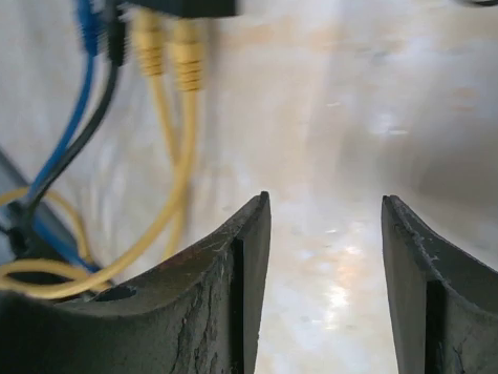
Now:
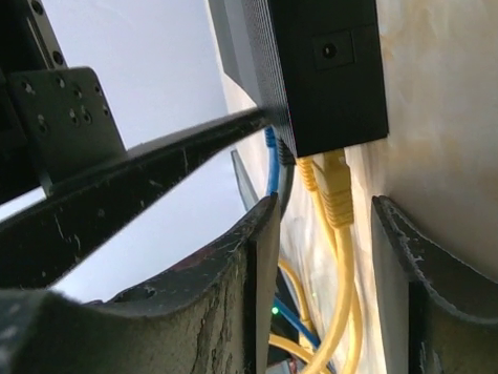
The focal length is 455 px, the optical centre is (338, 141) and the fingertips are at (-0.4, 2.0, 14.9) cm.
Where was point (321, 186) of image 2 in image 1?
[175, 58]
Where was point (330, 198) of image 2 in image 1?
[186, 66]
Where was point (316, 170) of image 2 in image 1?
[168, 46]
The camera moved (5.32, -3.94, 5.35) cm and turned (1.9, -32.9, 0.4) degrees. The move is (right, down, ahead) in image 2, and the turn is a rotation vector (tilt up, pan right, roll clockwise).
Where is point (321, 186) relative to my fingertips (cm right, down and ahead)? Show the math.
In image 1: (175, 58)
Lens distortion: small
Without the rotation = (175, 58) rotated by (-1.9, 32.9, -0.4) degrees = (444, 77)
Disparity in x = 444 − 321 = 123 px
Pixels from centre = 444 − 338 = 106 px
Depth = (focal length × move right − pixels from centre × move ahead) ÷ disparity = (455 × 5.32 − 106 × 5.35) ÷ 123 = (2420.6 − 567.1) ÷ 123 = 1853.5 ÷ 123 = 15.1 cm
Right of the camera = (x − centre x) × depth ÷ focal length = (321 − 338) × 15.1 ÷ 455 = -0.6 cm
Down from the camera = (y − centre y) × depth ÷ focal length = (186 − 141) × 15.1 ÷ 455 = 1.5 cm
Offset = (right, down, depth) − fingertips = (-0.6, 1.5, 15.1) − (-0.4, 2.0, 14.9) = (-0.2, -0.5, 0.2) cm
Is that point where the fingertips would close? maybe
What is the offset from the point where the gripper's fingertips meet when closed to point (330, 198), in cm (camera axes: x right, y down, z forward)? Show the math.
In image 1: (186, 66)
Lens distortion: small
Without the rotation = (186, 66) rotated by (-1.9, 32.9, -0.4) degrees = (455, 83)
Disparity in x = 455 − 330 = 125 px
Pixels from centre = 455 − 338 = 117 px
Depth = (focal length × move right − pixels from centre × move ahead) ÷ disparity = (455 × 5.32 − 117 × 5.35) ÷ 125 = (2420.6 − 625.95) ÷ 125 = 1794.65 ÷ 125 = 14.4 cm
Right of the camera = (x − centre x) × depth ÷ focal length = (330 − 338) × 14.4 ÷ 455 = -0.3 cm
Down from the camera = (y − centre y) × depth ÷ focal length = (198 − 141) × 14.4 ÷ 455 = 1.8 cm
Offset = (right, down, depth) − fingertips = (-0.3, 1.8, 14.4) − (-0.4, 2.0, 14.9) = (0.1, -0.2, -0.5) cm
Is that point where the fingertips would close? yes
